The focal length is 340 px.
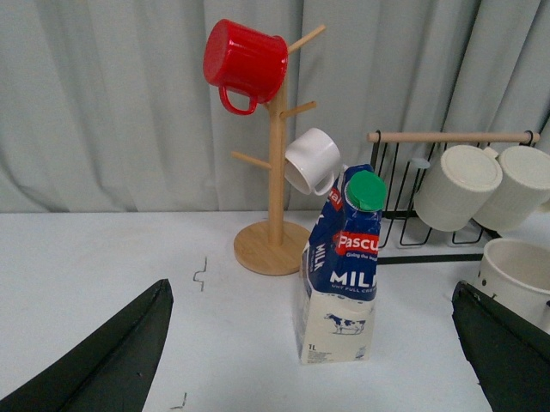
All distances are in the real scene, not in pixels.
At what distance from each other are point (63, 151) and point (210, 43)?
0.310 m

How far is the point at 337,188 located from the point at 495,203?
0.262 metres

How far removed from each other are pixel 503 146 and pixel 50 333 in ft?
2.145

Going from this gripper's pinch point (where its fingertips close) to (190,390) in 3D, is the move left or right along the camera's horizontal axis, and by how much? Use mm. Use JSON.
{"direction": "left", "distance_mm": 92}

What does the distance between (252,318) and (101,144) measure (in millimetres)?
350

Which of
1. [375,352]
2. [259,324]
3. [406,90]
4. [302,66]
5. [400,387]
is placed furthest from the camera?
[406,90]

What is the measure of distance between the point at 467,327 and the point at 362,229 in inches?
6.93

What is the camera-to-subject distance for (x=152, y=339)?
3.41 inches

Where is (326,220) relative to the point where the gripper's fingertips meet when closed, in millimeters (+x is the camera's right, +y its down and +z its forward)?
(42, -12, 241)

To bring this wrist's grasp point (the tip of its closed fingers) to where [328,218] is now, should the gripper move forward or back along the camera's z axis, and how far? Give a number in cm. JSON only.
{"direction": "forward", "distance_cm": 23.6}

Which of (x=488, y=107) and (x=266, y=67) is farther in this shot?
(x=488, y=107)

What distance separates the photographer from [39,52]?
43.3cm

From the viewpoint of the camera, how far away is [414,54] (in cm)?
47.2

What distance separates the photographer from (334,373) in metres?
0.352

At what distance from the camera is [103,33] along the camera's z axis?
16.58 inches

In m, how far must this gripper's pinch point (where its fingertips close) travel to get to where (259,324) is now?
0.327

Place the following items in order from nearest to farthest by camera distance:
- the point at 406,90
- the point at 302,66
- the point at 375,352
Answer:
1. the point at 375,352
2. the point at 302,66
3. the point at 406,90

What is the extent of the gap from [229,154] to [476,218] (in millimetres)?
375

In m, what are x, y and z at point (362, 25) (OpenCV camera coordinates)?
(0.111, -0.237, 0.434)

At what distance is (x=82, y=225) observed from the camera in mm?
578

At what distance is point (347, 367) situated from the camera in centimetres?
35.8

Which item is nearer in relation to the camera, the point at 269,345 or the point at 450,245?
the point at 269,345

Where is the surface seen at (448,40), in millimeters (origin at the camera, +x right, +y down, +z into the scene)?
(234, -230, 459)

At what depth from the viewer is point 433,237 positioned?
562 millimetres

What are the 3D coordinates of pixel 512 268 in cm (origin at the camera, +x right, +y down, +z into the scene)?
(29.6, 7.1, 42.4)

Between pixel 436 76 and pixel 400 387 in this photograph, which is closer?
pixel 400 387

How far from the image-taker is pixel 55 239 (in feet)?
1.782
